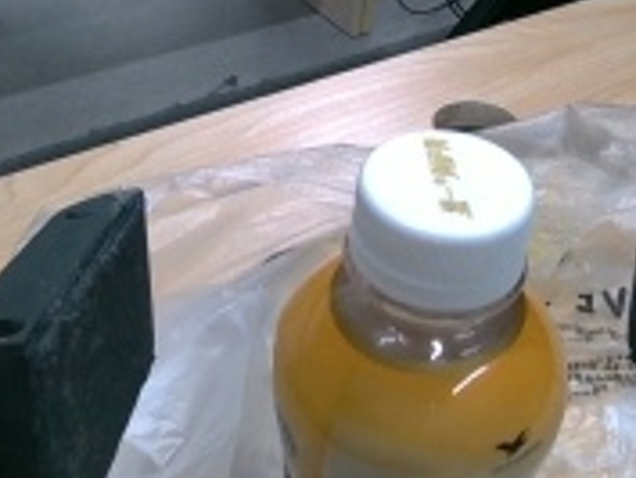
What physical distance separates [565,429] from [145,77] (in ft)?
4.650

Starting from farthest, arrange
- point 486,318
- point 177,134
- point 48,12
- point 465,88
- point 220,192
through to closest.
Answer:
point 48,12
point 465,88
point 177,134
point 220,192
point 486,318

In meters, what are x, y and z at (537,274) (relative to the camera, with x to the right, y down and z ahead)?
(0.085, 0.014, 0.305)

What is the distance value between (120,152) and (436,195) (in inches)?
12.20

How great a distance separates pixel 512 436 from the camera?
5.49 inches

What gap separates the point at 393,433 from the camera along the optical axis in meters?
0.137

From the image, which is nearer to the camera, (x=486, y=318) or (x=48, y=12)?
(x=486, y=318)

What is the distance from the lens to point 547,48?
50.1 centimetres

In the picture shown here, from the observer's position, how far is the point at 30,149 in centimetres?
138.7

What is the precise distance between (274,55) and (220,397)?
59.47 inches

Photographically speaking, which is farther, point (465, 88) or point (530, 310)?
point (465, 88)

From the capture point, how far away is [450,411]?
0.136 meters

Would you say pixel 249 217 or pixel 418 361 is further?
pixel 249 217

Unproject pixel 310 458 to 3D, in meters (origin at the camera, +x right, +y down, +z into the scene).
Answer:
(-0.001, 0.041, 0.150)

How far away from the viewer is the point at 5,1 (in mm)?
1795

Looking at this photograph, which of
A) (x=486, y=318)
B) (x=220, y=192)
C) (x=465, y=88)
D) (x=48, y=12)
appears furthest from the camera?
(x=48, y=12)

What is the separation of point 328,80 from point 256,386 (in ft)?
0.934

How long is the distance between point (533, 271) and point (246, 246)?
11.3cm

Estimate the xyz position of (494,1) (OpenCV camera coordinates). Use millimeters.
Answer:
(334, -450, 1459)

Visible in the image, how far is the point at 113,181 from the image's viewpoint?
39.1 cm

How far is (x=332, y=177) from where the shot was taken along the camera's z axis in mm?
273

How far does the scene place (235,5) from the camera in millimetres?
1808

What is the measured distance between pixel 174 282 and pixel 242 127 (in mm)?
191
